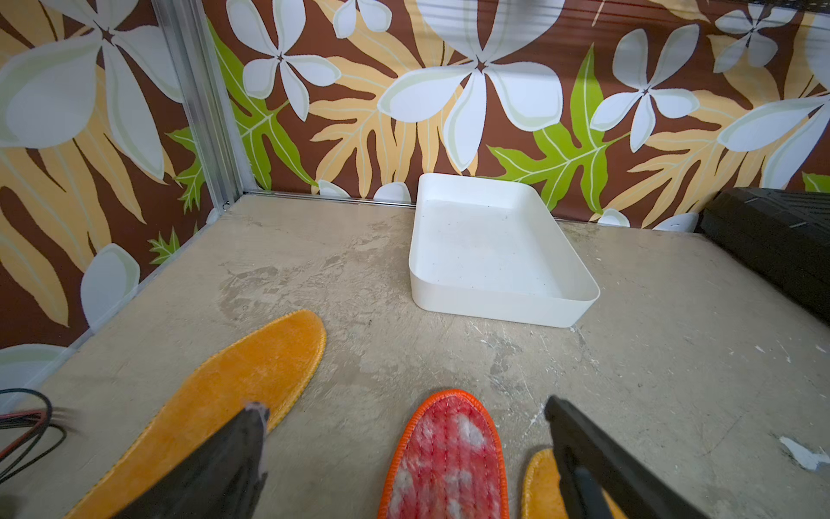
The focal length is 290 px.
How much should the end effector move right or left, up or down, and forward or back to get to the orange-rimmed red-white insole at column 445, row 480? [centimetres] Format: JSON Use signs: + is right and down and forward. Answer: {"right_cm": 2.0, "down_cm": 10.6, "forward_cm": 3.7}
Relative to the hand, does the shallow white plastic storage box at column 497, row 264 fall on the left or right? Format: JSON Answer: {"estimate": "right"}
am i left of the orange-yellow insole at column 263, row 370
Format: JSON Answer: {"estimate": false}
